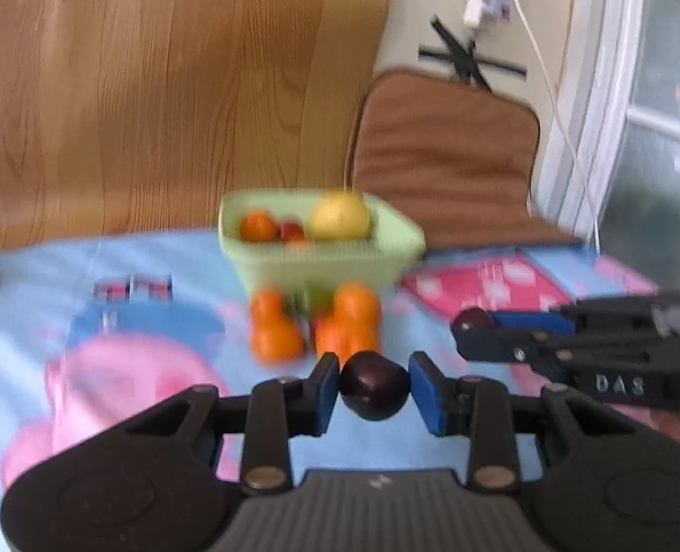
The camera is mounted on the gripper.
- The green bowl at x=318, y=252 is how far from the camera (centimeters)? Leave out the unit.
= 28.4
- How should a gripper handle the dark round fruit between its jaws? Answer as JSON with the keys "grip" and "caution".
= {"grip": "hold it gently from both sides", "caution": "avoid squeezing hard, as it may bruise or slip out"}
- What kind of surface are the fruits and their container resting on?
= A table with a colourful cartoon-print cloth
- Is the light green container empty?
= No, it has fruit in it
